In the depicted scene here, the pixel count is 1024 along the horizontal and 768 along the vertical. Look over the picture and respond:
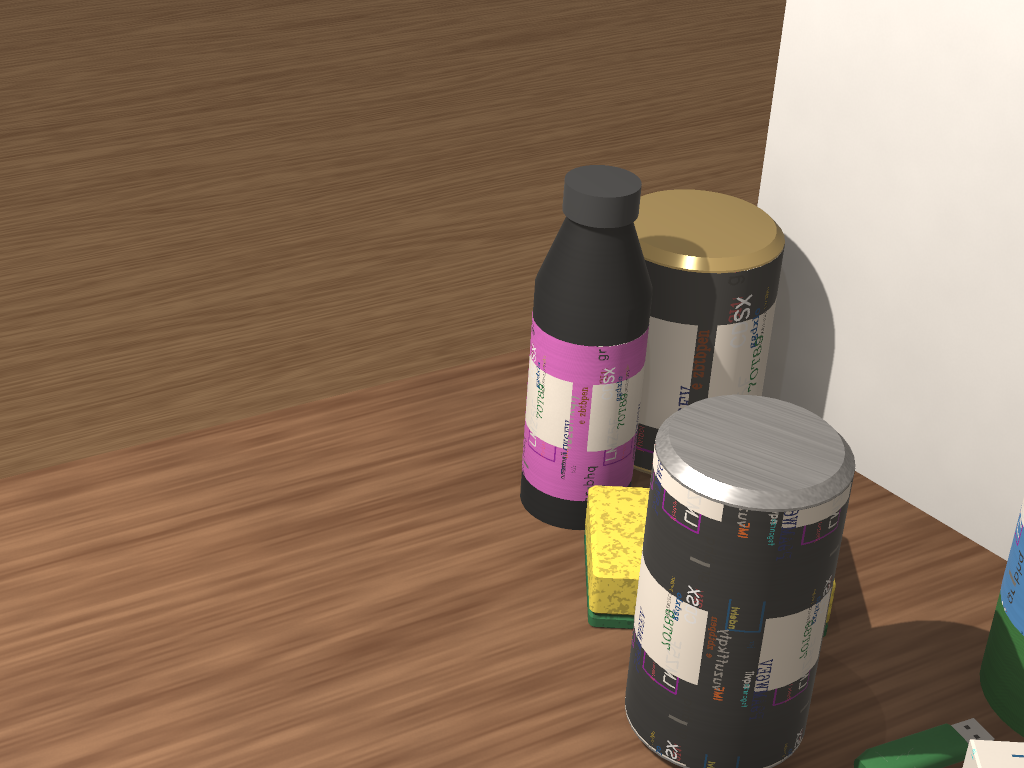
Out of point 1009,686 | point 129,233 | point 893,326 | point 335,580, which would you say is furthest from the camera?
point 129,233

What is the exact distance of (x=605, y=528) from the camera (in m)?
0.683

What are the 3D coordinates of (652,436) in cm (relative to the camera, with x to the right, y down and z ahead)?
(6.1, 2.3, 75.0)

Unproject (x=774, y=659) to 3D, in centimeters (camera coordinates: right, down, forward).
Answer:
(8.8, 9.2, 57.6)

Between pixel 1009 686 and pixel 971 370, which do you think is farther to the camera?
pixel 971 370

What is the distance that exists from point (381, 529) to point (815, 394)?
0.210 meters

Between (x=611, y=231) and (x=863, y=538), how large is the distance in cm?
18.0

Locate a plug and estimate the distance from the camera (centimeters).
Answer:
(925, 747), 61.2 centimeters

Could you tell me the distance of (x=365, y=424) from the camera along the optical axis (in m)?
0.788

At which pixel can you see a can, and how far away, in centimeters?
(735, 580), 55.7 centimeters

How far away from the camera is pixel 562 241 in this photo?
2.215 feet

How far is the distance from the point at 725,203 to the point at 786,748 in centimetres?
25.4

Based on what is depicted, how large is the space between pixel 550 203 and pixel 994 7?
1965 mm

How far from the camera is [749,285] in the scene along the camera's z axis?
0.715 m

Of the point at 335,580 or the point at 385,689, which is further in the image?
the point at 335,580

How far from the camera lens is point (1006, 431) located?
70.4 cm

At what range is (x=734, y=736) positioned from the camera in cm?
59.1

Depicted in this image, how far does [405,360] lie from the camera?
2185 millimetres

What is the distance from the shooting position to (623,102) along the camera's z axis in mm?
2966
